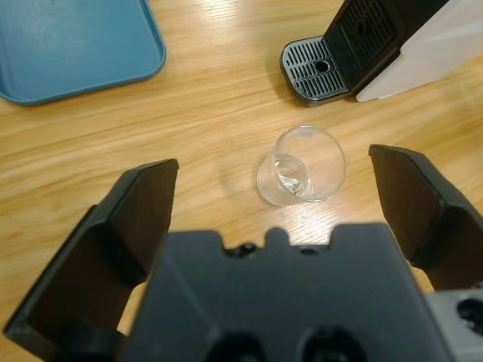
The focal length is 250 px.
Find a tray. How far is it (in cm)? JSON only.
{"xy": [77, 28], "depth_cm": 26.9}
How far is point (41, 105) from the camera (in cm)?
24.6
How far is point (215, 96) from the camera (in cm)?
29.8
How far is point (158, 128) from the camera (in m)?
0.27
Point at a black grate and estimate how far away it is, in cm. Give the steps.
Location: (366, 27)
Edge pixels: (349, 2), (380, 53)
Span in the image = √((380 − 349)² + (53 − 2)²) = 60 px
Physical span ≈ 6.8 cm
Depth = focal length × physical span / span in the image = 250 × 6.8 / 60 = 28.3 cm
